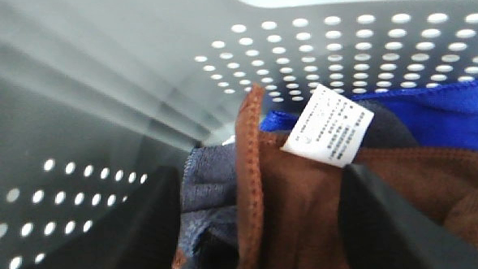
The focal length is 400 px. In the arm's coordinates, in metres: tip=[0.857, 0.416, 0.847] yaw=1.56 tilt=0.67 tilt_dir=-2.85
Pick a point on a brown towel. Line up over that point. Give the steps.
Brown towel: at (300, 221)
Going straight down, the gripper lands at: (262, 195)
Offset right in the image ≈ 0.010 m
Offset up in the image ≈ -0.009 m
Image right, in the arm's axes = (cos(yaw), sin(yaw)) = (cos(1.56), sin(1.56)) = (0.011, 1.000)
Image up, in the arm's axes = (-sin(yaw), cos(yaw)) = (-1.000, 0.011)
Move = offset right × image right + offset up × image up = 0.010 × (0.011, 1.000) + (-0.009) × (-1.000, 0.011) = (0.009, 0.010) m
New position = tip + move = (0.857, 0.416) + (0.009, 0.010) = (0.866, 0.426) m
Distance to move = √(0.009² + 0.010²) = 0.013 m
Lined up to begin with (within 0.02 m)? 0.013 < 0.02, so yes
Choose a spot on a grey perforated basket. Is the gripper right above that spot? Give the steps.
Grey perforated basket: at (122, 35)
Going straight down, the gripper lands at: (262, 195)
Offset right in the image ≈ -0.043 m
Offset up in the image ≈ 0.050 m
Image right, in the arm's axes = (cos(yaw), sin(yaw)) = (cos(1.56), sin(1.56)) = (0.011, 1.000)
Image up, in the arm's axes = (-sin(yaw), cos(yaw)) = (-1.000, 0.011)
Move = offset right × image right + offset up × image up = -0.043 × (0.011, 1.000) + 0.050 × (-1.000, 0.011) = (-0.050, -0.042) m
New position = tip + move = (0.857, 0.416) + (-0.050, -0.042) = (0.807, 0.374) m
Distance to move = √((-0.050)² + (-0.042)²) = 0.065 m
Lined up (within 0.02 m)? 0.065 ≥ 0.02, so no
